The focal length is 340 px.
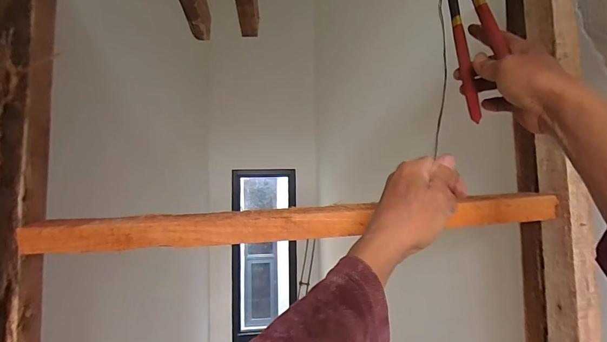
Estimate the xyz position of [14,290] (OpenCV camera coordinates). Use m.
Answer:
(-0.359, 0.149, 0.423)

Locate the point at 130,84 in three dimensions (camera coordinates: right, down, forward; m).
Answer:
(-0.927, -0.463, 1.828)

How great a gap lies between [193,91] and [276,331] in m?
2.26

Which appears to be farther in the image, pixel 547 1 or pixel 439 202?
pixel 547 1

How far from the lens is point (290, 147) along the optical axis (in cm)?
262.3

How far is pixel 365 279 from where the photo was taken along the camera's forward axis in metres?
0.26

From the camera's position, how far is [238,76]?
2.40 m

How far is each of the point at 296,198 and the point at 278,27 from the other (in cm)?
124.9

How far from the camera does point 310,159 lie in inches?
103.36

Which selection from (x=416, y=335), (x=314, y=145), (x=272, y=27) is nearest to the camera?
(x=416, y=335)

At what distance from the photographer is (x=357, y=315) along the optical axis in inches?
9.74

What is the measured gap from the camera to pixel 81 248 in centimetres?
44.0

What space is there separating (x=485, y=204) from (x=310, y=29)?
7.666 ft

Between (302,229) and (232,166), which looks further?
(232,166)

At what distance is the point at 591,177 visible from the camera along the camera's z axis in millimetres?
276

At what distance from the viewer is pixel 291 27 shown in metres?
2.44

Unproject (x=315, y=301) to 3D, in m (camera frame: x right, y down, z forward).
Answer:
(0.009, 0.097, 0.253)

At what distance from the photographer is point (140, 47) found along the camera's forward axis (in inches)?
72.12

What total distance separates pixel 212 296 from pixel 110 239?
2173mm

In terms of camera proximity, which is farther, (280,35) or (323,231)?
(280,35)

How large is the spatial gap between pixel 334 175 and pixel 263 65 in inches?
37.94

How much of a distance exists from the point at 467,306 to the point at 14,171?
3.230 feet

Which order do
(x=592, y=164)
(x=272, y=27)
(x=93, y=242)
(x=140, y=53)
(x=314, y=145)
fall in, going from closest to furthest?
(x=592, y=164) < (x=93, y=242) < (x=140, y=53) < (x=272, y=27) < (x=314, y=145)
